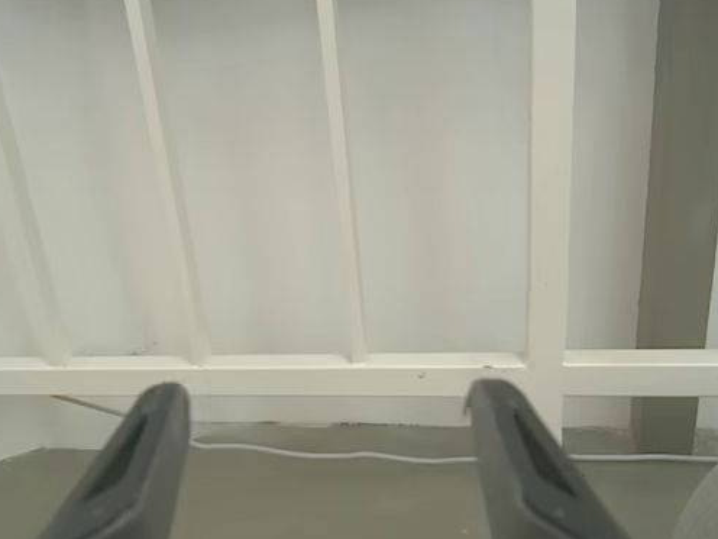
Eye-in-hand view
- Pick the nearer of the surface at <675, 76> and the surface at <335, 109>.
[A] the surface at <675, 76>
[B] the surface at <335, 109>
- [B] the surface at <335, 109>
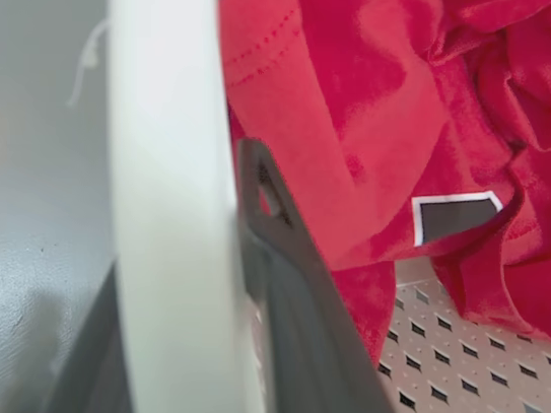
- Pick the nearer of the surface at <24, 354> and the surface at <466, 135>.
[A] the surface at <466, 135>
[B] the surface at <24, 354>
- [A] the surface at <466, 135>
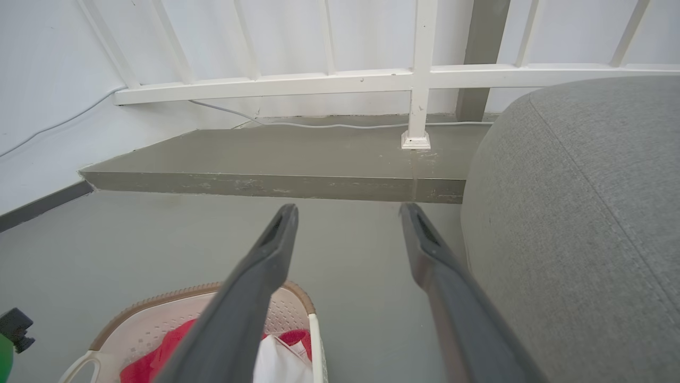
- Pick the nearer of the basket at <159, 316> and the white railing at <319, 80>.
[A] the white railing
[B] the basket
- [B] the basket
